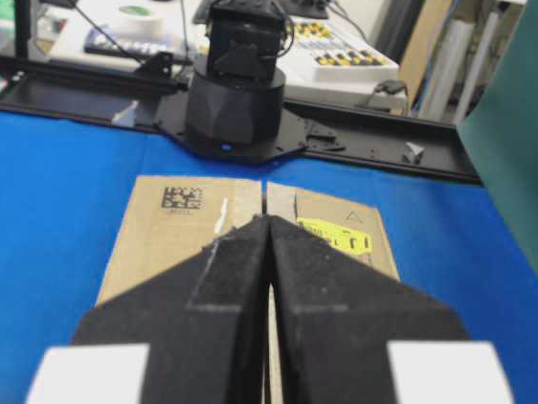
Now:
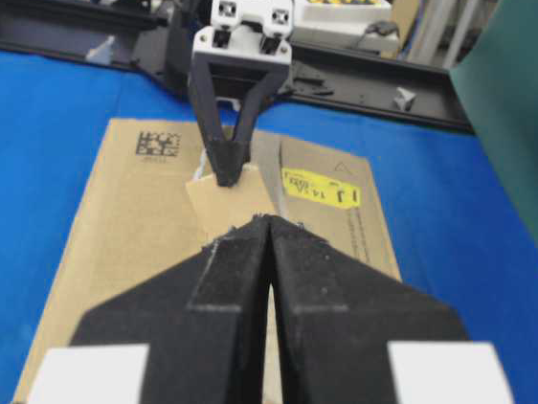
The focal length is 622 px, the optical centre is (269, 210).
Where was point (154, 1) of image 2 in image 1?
[174, 67]
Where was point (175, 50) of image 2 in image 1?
[194, 111]
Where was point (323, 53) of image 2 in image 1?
[334, 111]
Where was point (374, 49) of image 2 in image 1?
[384, 107]
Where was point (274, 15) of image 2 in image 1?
moved
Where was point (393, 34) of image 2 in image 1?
[402, 93]
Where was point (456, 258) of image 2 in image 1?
[467, 303]
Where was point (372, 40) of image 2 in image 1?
[382, 99]
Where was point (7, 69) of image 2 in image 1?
[38, 133]
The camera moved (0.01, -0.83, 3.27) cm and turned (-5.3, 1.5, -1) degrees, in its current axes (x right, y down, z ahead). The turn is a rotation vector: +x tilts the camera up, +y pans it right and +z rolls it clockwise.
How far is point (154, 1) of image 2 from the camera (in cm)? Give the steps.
Match in image 1: (174, 67)
Lens distortion: small
Without the rotation = (174, 67) rotated by (5.3, -1.5, 1) degrees = (158, 2)
Parallax in x = 158 - 154 = 4 px, too small to triangulate
Estimated depth ≈ 96.6 cm
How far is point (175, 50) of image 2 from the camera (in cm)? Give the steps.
Match in image 1: (194, 111)
Lens distortion: small
Without the rotation = (194, 111) rotated by (5.3, -1.5, 1) degrees = (178, 49)
Parallax in x = 178 - 175 = 3 px, too small to triangulate
Estimated depth ≈ 75.1 cm
